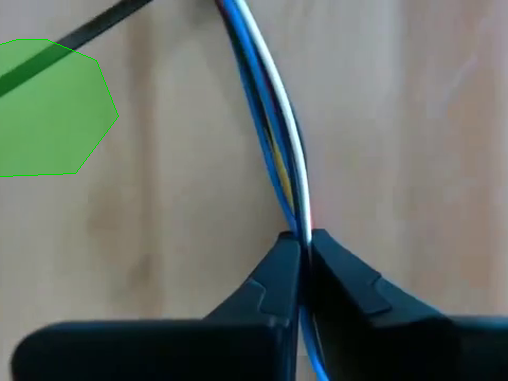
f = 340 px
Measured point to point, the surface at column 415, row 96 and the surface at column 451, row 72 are 12 millimeters apart.
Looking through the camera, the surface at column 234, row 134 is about 110 millimeters away.
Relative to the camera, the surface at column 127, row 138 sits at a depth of 118 millimeters.
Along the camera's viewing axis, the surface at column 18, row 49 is 124 millimeters out.
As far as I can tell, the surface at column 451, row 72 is 94 millimeters from the camera.
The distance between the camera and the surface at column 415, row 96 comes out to 97 millimeters.
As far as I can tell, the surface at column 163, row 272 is 120 millimeters from the camera.
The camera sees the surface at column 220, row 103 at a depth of 110 millimeters.
